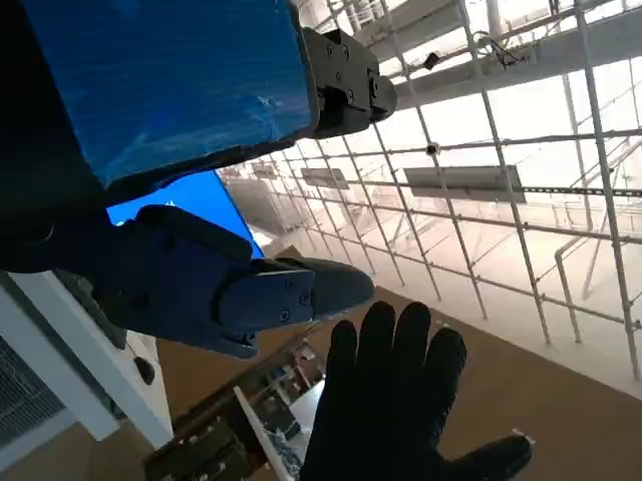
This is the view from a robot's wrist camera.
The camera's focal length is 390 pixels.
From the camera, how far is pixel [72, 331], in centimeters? It's roughly 87.5 cm from the lens.
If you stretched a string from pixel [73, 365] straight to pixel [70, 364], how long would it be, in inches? Straight line: 0.5 in.
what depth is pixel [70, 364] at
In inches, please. Approximately 35.5 in.
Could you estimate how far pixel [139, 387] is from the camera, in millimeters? Around 1013 mm.
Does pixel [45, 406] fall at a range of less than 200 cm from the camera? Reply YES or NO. YES.
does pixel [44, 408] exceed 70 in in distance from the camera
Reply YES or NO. NO.
